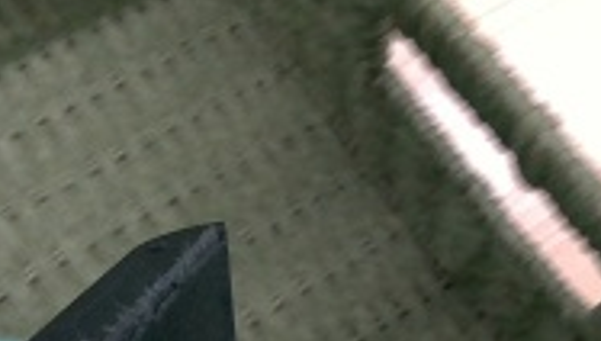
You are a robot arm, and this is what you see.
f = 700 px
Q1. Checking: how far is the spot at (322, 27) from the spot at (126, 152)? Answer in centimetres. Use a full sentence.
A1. The distance from the spot at (322, 27) to the spot at (126, 152) is 9.2 cm.

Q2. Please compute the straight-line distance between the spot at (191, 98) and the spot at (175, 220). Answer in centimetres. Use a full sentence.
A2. Measured in 3D, the distance from the spot at (191, 98) to the spot at (175, 220) is 4.8 cm.

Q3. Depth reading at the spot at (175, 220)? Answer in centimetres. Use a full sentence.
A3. From the viewpoint of this photo, the spot at (175, 220) is 24.6 cm away.

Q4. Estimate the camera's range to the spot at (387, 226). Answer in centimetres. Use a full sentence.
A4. From the look of it, the spot at (387, 226) is 23.7 cm from the camera.

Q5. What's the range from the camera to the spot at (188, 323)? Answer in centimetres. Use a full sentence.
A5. Measured from the camera, the spot at (188, 323) is 8.8 cm away.

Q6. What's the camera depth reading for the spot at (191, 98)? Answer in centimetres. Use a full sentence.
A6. From the look of it, the spot at (191, 98) is 26.7 cm from the camera.

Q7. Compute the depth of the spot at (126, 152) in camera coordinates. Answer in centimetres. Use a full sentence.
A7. The estimated depth of the spot at (126, 152) from the camera is 25.9 cm.

